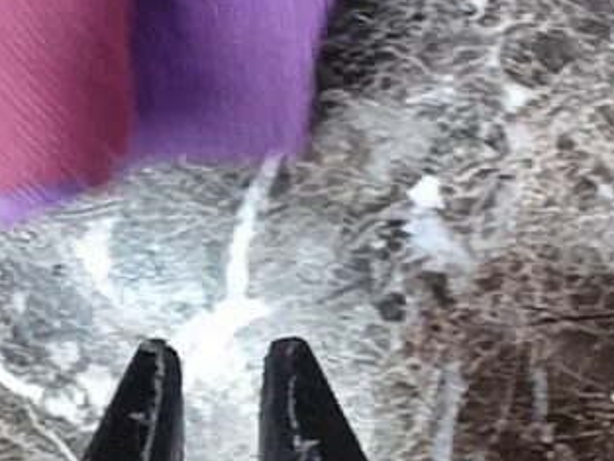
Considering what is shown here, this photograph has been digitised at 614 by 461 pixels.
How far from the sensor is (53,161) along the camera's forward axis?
89 millimetres

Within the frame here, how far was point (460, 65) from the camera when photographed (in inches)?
4.92

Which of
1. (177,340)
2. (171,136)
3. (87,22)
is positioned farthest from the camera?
(177,340)

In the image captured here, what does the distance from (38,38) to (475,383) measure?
9.5 cm

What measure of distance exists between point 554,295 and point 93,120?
0.276 feet

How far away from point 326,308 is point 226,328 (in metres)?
0.023

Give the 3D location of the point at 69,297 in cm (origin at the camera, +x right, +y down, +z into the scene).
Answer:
(-5.8, 1.7, 15.8)

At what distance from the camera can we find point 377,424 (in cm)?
12.8

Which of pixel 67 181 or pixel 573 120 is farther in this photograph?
pixel 573 120

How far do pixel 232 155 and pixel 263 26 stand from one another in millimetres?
26

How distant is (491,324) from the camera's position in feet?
0.397

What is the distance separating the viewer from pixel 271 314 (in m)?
0.138

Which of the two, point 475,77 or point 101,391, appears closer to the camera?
point 475,77

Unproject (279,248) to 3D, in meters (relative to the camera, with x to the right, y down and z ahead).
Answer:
(-0.006, 0.004, 0.137)

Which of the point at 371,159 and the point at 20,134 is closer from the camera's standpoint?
the point at 20,134

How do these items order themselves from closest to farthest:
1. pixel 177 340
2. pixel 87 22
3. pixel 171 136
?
pixel 87 22 → pixel 171 136 → pixel 177 340

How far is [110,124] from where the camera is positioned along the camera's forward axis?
9.4 cm

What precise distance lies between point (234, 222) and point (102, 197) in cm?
3.6

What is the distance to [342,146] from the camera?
0.133 metres

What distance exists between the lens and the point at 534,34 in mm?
120

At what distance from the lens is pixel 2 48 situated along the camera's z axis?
0.083m

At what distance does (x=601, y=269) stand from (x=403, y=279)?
0.037 m

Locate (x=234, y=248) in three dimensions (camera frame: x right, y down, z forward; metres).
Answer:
(-0.015, 0.004, 0.141)
